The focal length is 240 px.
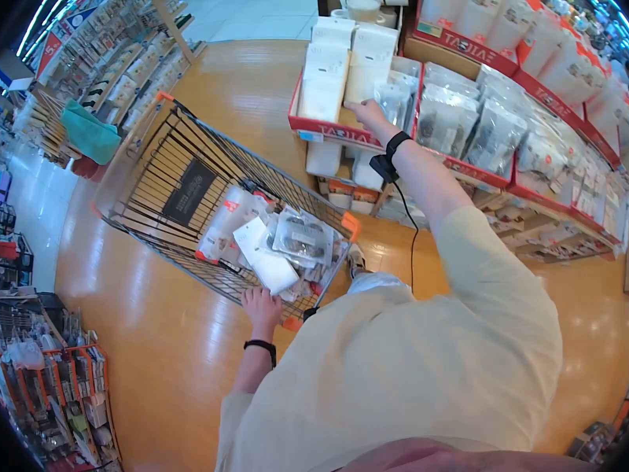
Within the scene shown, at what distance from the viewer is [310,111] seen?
0.736 meters

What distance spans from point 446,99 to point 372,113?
0.314m

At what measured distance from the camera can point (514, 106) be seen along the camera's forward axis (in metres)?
0.519

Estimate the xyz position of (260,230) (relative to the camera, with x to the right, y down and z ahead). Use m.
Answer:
(-0.213, -0.021, 0.939)

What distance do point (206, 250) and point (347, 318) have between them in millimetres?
753

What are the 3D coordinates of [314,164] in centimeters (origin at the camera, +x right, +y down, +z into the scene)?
(0.1, -31.3, 102.7)

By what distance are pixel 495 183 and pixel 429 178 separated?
20.89 inches

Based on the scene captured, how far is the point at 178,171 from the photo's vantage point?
82.4cm

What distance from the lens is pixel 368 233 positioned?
1.511m

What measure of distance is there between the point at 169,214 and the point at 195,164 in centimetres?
23.2

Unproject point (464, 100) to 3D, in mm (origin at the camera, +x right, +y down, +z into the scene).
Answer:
(469, -420, 560)

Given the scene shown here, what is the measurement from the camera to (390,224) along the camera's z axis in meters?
1.505

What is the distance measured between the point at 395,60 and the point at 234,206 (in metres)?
0.842

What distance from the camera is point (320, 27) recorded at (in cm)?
57.3

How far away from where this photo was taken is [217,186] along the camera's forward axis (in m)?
1.039

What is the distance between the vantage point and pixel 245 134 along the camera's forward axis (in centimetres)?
142.4

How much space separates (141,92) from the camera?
160.4 centimetres
